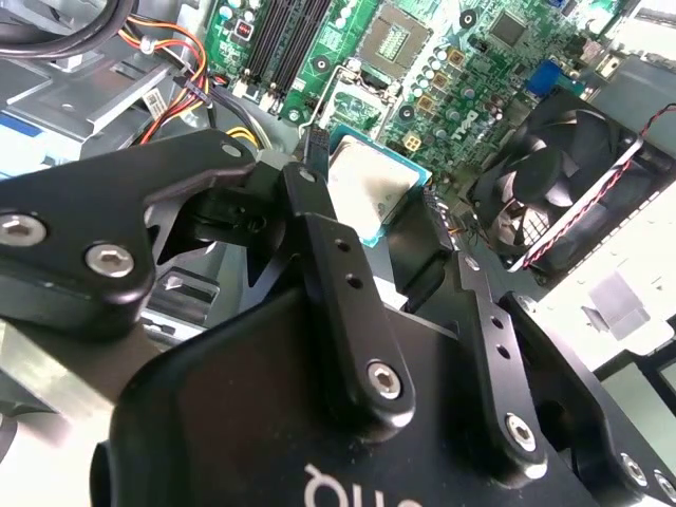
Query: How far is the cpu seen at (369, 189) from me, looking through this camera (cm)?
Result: ~15.3 cm
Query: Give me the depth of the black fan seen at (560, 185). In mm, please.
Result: ~235 mm
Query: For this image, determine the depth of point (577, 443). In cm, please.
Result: ~9.6 cm
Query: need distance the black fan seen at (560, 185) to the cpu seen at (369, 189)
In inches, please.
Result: ~5.6 in
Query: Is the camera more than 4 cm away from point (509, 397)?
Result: yes
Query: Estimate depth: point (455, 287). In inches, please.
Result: ~4.4 in
